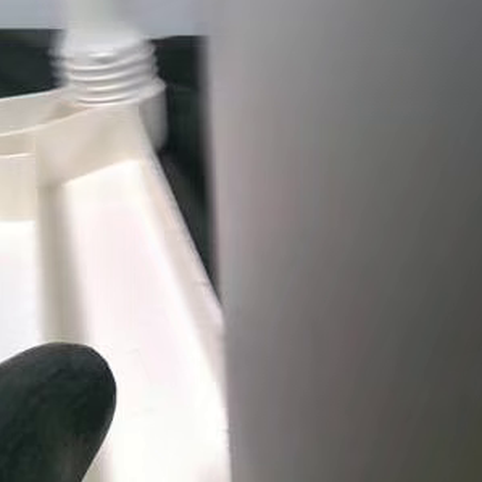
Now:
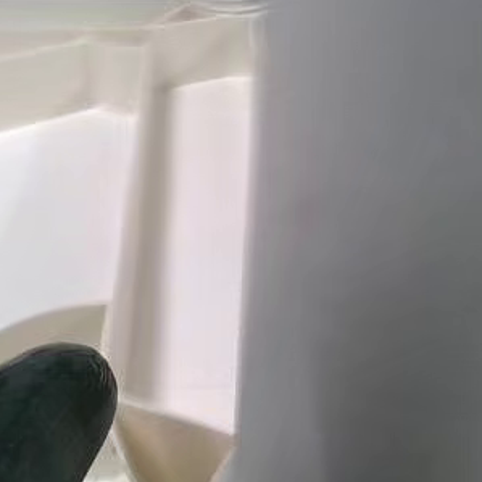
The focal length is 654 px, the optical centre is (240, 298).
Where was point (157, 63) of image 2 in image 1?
[40, 164]
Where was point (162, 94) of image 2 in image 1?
[51, 192]
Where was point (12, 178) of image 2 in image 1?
out of view
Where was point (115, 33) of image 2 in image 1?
out of view
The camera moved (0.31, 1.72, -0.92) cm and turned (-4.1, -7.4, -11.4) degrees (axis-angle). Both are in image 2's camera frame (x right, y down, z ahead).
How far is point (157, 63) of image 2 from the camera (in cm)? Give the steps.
In image 1: (40, 164)
Lens distortion: small
With the camera's turn undone = (40, 164) rotated by (4.1, 7.4, 11.4) degrees = (160, 91)
Disparity in y = 91 − 63 = 28 px
Pixels from centre = 91 − 298 = -207 px
Depth = (focal length × move down − pixels from centre × move ahead) ÷ disparity = (654 × 1.72 − (-207) × (-0.92)) ÷ 28 = (1124.88 − 190.44) ÷ 28 = 934.44 ÷ 28 = 33.4 cm
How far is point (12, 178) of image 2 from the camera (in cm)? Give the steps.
In image 1: out of view, so can't triangulate
Depth ≈ 27.8 cm
